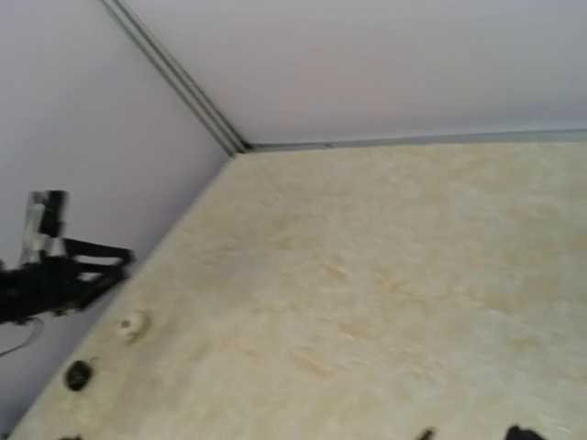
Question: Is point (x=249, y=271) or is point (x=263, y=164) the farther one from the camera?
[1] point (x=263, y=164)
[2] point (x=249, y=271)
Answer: [1]

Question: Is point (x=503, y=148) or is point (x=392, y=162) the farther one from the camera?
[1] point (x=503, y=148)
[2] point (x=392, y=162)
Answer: [2]

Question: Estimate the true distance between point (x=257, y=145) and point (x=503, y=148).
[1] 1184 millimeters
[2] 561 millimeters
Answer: [2]

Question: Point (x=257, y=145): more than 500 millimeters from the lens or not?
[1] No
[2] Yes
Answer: [2]

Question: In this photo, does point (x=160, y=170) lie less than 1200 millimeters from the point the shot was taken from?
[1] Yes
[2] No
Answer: [1]

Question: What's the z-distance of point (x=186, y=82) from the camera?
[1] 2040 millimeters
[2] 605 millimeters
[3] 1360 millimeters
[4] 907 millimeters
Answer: [4]

